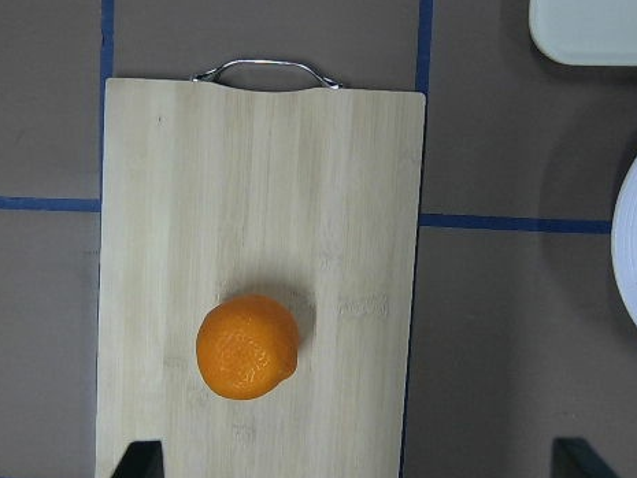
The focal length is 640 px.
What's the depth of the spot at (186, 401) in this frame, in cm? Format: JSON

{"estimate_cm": 50.1}

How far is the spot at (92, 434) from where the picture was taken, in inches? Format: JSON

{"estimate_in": 20.3}

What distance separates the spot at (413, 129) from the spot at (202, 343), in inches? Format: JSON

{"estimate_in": 8.6}

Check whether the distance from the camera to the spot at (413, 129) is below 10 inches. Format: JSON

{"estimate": false}

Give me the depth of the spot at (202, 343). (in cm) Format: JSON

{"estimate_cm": 43.2}

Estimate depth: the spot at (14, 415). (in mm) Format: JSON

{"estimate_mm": 517}

